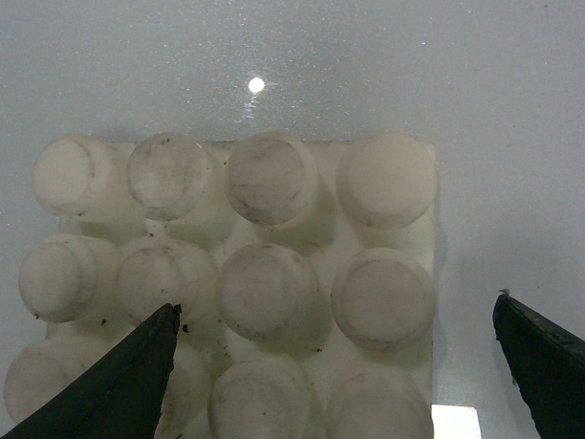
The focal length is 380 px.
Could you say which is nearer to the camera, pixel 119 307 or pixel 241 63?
pixel 119 307

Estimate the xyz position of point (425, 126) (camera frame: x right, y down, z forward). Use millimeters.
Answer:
(46, -32, 131)

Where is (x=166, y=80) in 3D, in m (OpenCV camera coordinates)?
(-0.050, -0.056, 0.152)

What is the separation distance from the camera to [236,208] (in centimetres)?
10.2

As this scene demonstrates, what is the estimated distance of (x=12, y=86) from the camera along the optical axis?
0.538 feet

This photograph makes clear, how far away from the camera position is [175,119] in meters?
0.15

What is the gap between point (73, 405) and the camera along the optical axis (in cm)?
6.5

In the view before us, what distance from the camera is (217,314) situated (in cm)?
11.2

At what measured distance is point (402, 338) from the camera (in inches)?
3.52

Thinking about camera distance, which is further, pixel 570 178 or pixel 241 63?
pixel 241 63

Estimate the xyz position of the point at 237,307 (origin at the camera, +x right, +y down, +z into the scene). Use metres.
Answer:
(-0.014, 0.022, 0.097)

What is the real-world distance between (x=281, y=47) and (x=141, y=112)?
0.06 m

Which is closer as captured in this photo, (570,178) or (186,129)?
(570,178)

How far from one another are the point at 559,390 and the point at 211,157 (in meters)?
0.10

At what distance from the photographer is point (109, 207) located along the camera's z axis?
116 millimetres

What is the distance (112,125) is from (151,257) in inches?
2.99

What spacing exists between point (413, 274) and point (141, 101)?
124 mm

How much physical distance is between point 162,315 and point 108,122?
0.10 m

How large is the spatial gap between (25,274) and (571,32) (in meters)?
0.19

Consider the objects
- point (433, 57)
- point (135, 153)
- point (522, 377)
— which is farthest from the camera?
point (433, 57)

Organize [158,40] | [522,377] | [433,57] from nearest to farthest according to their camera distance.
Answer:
[522,377]
[433,57]
[158,40]

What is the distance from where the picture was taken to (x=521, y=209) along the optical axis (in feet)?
0.40

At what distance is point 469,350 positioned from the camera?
0.390 feet
